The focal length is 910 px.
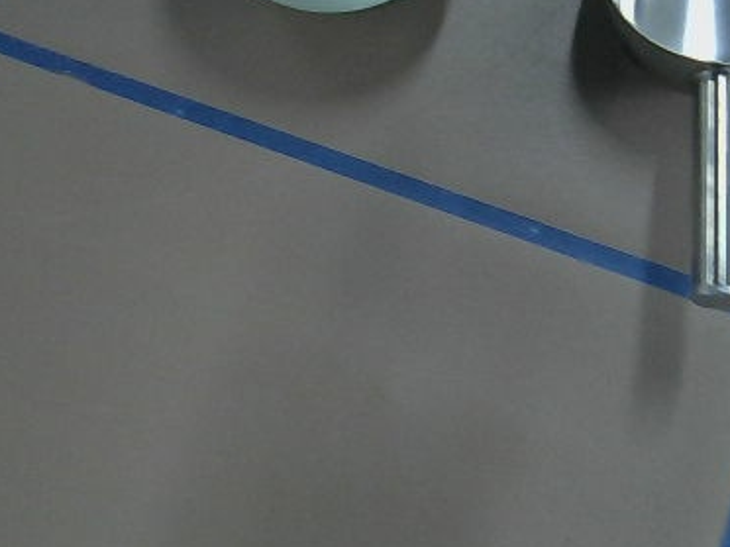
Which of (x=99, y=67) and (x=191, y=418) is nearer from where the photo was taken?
(x=191, y=418)

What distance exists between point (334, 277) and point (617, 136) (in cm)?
14.1

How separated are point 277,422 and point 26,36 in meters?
0.218

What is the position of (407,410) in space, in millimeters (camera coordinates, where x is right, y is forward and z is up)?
(18, 385, -58)

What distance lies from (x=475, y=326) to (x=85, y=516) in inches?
7.23

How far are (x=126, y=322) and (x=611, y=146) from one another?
22.8cm

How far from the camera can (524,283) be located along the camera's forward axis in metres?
0.391

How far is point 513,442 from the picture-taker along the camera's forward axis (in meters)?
0.379

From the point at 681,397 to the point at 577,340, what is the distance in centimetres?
4.9

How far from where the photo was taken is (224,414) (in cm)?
39.1

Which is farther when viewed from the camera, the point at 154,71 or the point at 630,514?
the point at 154,71

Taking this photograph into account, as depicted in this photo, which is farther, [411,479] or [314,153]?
[314,153]

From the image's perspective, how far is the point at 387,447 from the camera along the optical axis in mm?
382

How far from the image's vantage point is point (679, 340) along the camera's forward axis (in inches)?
15.00

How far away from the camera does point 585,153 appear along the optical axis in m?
0.400

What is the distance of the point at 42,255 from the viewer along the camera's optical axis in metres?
0.411

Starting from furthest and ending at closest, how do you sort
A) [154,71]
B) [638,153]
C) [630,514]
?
[154,71] → [638,153] → [630,514]

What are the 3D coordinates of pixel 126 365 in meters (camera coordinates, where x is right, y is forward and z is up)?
(-0.103, 0.399, -0.040)

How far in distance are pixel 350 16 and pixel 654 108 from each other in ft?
0.476

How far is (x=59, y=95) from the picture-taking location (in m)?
0.426

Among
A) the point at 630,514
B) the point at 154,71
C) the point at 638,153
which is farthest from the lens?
the point at 154,71

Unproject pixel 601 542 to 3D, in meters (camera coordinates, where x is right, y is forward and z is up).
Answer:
(0.097, 0.368, -0.110)

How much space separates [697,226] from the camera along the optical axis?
0.338 m
